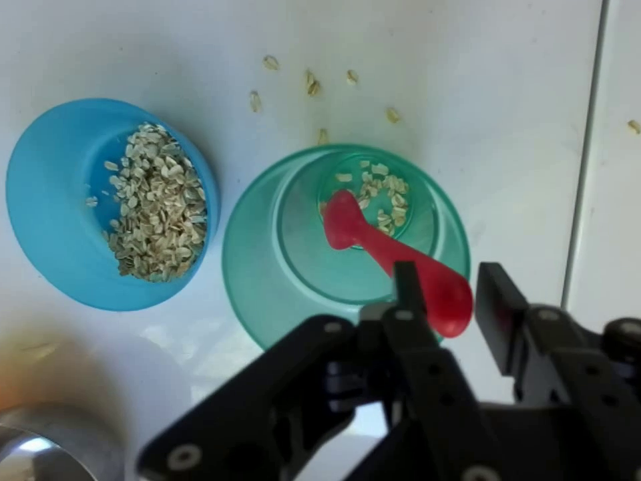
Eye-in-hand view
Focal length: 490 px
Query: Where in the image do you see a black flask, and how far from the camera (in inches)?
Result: I can't answer that: there isn't a black flask in the photo.
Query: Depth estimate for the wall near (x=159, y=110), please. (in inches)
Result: This photo doesn't show any wall.
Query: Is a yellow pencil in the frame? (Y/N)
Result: N.
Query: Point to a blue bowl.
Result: (x=58, y=200)
